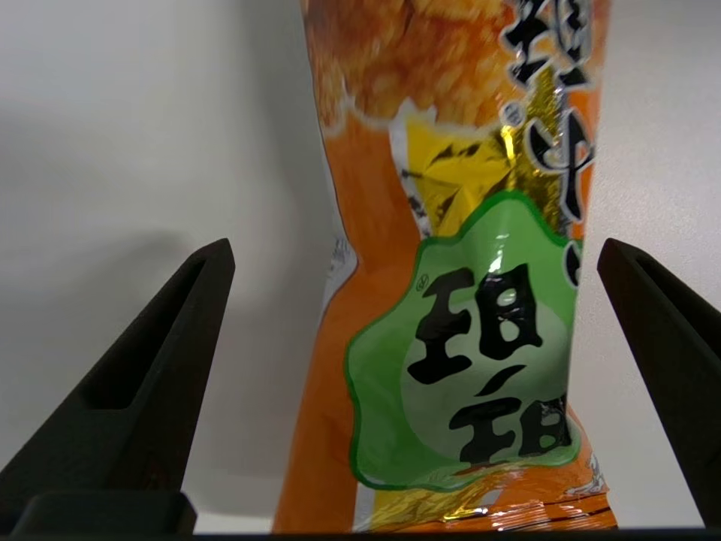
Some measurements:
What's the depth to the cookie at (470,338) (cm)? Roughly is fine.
It's about 10 centimetres away.
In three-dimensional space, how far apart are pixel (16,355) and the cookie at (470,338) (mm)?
I get 148 millimetres.
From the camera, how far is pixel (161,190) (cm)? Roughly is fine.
Around 16 centimetres.
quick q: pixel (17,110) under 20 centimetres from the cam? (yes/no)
Yes
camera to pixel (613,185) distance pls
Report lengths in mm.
It's roughly 161 millimetres from the lens.
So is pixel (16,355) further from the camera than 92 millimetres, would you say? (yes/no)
Yes
